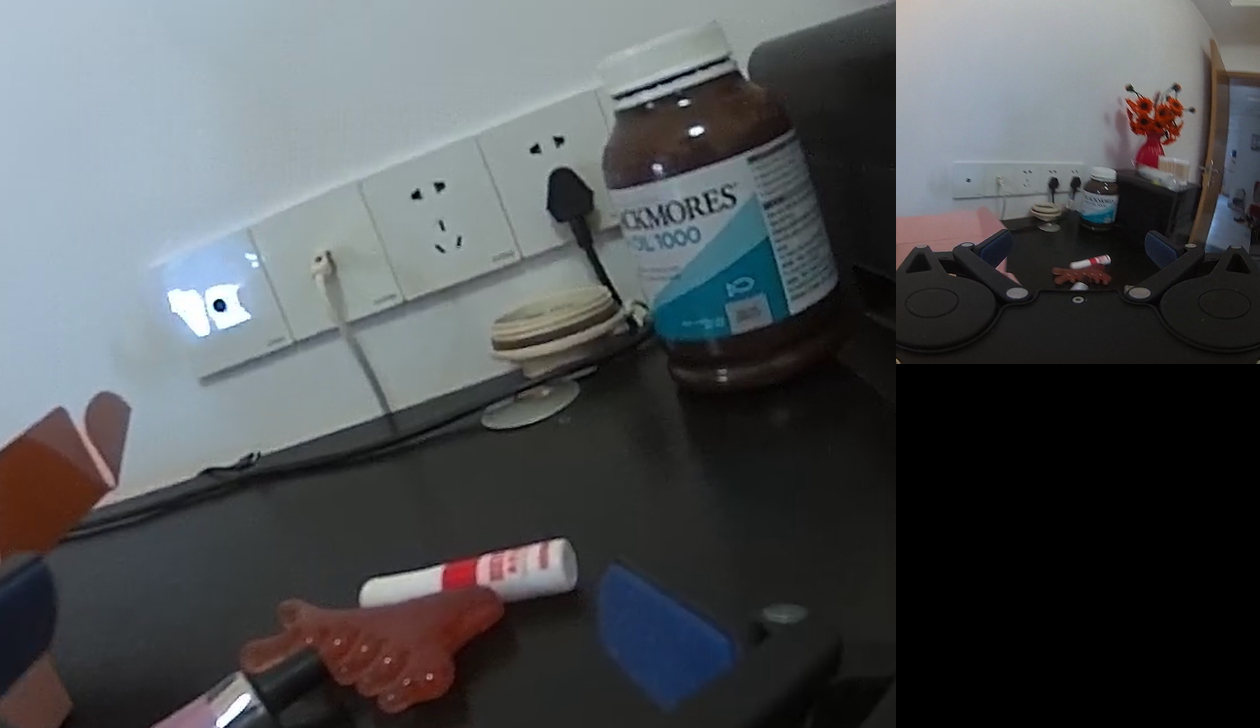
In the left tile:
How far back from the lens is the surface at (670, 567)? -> 27.2 centimeters
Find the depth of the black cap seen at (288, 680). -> 25.8 centimeters
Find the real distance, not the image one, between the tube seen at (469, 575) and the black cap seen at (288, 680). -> 7.3 centimeters
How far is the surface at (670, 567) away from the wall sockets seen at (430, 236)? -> 33.7 centimeters
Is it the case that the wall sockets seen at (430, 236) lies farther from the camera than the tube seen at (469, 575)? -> Yes
